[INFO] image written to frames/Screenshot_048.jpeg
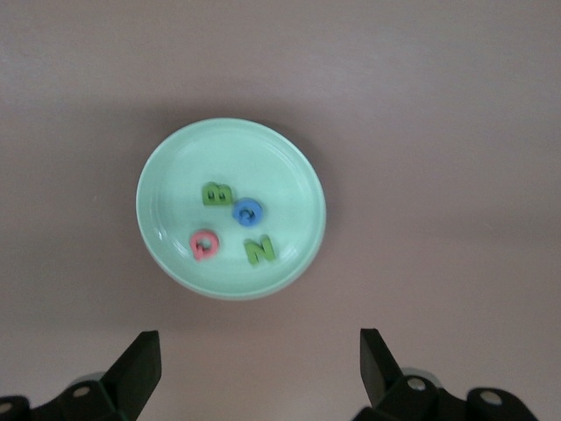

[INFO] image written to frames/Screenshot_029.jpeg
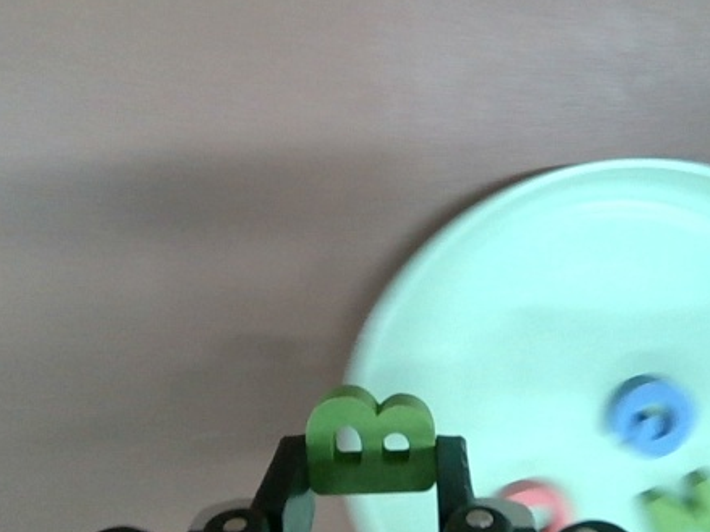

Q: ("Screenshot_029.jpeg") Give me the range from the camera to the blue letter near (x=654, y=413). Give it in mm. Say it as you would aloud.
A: Two hundred thirty-three millimetres
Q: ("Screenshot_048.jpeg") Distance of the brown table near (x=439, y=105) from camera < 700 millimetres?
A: Yes
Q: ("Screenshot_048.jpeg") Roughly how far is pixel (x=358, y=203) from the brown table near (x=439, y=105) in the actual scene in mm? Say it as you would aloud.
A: One hundred twenty-six millimetres
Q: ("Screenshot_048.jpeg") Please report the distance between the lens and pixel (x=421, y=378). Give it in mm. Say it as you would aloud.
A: One hundred five millimetres
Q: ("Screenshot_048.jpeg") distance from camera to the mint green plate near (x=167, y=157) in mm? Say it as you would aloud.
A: Three hundred forty-three millimetres
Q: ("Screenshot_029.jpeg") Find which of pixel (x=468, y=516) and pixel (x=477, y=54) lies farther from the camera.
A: Pixel (x=477, y=54)
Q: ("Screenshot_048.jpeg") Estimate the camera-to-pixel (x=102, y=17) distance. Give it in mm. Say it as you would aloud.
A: Three hundred eighteen millimetres
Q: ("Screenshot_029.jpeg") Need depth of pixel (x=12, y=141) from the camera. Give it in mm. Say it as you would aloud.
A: Two hundred thirty-five millimetres
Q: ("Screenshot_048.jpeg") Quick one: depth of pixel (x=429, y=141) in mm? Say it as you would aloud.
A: Three hundred forty-seven millimetres
